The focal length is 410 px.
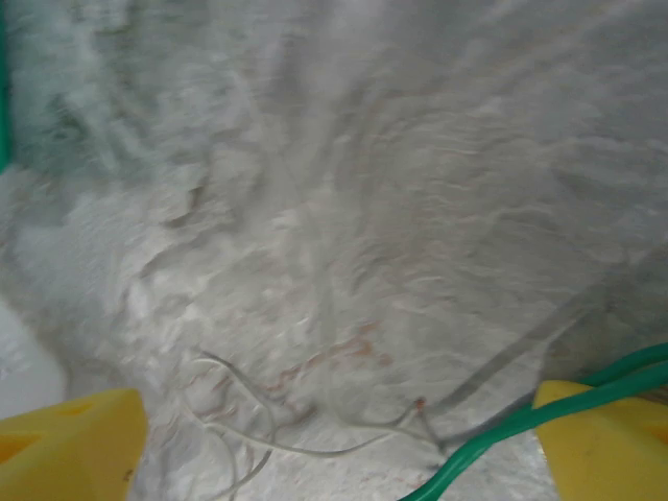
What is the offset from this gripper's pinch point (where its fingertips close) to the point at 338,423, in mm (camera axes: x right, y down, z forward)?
(0, 25, 50)

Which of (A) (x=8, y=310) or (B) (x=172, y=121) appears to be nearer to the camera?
(B) (x=172, y=121)

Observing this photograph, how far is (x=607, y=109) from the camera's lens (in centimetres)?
7.3

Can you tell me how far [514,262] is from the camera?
0.091 meters

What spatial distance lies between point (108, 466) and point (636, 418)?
0.327ft

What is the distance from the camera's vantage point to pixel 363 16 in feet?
0.303

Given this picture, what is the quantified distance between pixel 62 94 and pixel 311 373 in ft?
0.533

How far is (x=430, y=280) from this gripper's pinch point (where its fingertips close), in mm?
38

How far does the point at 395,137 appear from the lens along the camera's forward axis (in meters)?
0.097

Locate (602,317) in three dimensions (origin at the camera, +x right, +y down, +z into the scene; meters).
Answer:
(0.056, 0.014, 0.084)

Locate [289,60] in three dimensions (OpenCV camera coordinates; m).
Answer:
(-0.012, -0.050, 0.107)

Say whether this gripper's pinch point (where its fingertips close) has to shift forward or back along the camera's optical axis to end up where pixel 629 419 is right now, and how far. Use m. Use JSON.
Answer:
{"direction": "back", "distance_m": 0.022}

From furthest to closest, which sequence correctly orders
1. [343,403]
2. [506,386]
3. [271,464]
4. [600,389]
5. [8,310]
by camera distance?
[8,310], [271,464], [343,403], [506,386], [600,389]

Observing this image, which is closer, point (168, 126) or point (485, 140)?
point (485, 140)

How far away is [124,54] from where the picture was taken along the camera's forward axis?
145 millimetres

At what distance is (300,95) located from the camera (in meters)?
0.109

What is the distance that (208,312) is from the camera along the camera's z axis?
0.550ft

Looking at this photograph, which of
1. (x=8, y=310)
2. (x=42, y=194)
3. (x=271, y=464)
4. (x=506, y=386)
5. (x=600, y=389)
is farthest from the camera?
(x=8, y=310)

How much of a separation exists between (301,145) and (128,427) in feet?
0.265

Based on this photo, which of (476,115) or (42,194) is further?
(42,194)

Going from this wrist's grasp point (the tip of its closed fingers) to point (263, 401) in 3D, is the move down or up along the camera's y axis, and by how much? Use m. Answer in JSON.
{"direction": "down", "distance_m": 0.026}

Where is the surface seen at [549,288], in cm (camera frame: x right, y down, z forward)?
(4.7, 0.8, 8.8)

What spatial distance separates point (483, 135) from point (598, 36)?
25 millimetres

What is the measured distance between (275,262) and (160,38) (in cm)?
8.2

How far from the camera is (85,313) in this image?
0.244 m

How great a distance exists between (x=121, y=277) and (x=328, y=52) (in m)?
0.158

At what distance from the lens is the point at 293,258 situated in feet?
0.425
